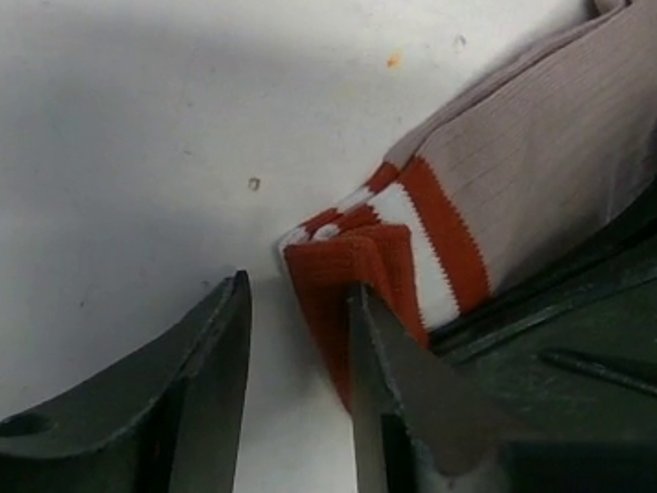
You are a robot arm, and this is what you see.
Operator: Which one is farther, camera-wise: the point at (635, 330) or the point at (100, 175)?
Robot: I'd go with the point at (635, 330).
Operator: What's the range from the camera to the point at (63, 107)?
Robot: 4.9 inches.
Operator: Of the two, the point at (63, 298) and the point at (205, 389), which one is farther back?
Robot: The point at (63, 298) lies farther out.
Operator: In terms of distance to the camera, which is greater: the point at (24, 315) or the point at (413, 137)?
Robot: My answer is the point at (413, 137).
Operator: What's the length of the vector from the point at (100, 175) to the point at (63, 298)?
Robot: My estimate is 0.9 inches.
